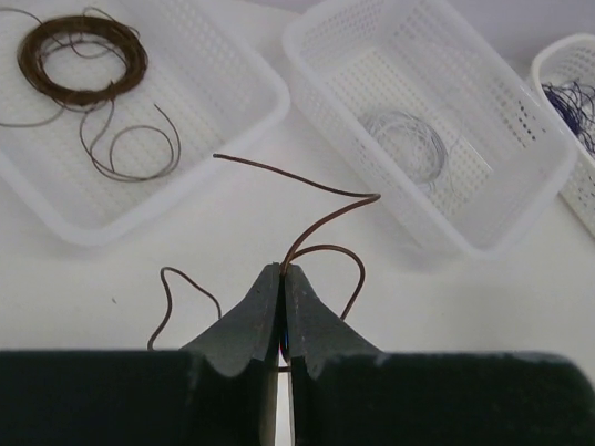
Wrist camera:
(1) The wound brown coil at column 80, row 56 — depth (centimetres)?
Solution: 49.8 cm
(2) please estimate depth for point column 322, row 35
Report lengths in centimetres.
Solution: 53.6 cm
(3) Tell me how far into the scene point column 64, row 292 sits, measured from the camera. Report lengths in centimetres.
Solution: 41.4 cm
